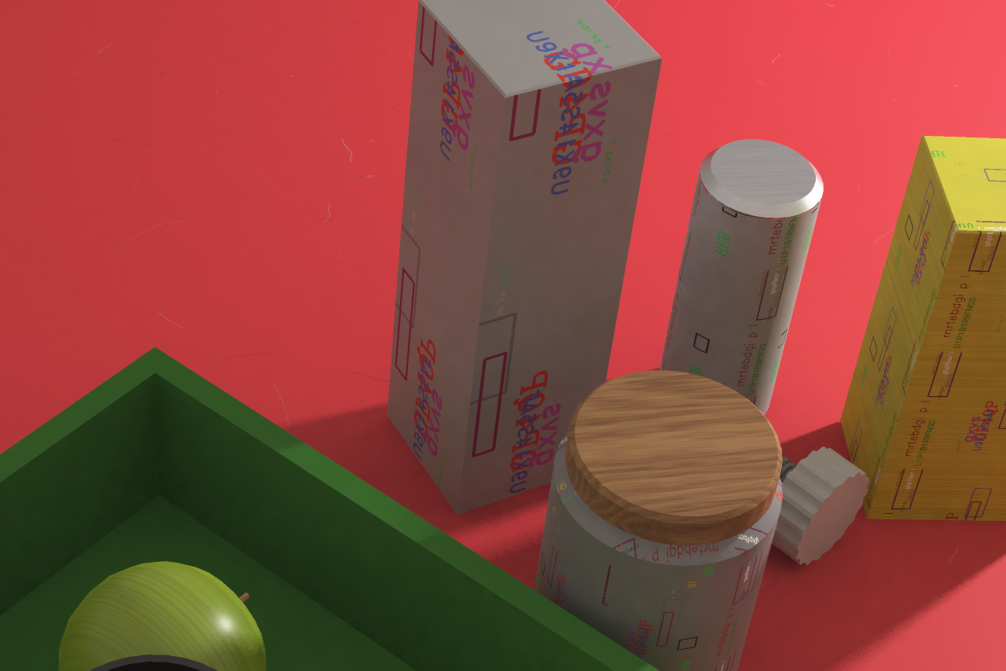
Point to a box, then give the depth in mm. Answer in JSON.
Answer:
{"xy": [513, 232], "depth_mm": 777}

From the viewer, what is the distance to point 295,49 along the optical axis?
3.696 ft

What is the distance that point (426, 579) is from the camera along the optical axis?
77.2 centimetres

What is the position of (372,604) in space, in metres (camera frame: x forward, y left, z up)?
(0.804, 0.052, -0.107)

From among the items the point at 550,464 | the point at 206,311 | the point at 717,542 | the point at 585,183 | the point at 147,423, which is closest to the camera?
the point at 717,542

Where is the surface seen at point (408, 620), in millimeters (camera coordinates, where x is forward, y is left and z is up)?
(794, 37, -112)

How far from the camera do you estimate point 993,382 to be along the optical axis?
2.770 ft

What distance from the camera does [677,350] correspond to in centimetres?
91.0

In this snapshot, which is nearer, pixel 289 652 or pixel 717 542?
pixel 717 542

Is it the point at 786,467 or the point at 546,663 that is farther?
the point at 786,467

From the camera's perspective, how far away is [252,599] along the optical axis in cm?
82.8

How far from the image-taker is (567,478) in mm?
742

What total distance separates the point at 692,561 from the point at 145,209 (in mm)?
406

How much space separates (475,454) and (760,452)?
0.16 m

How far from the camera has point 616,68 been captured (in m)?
0.75

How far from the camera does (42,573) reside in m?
0.82

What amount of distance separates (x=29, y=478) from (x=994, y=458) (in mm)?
407

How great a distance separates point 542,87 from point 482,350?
12.6 cm
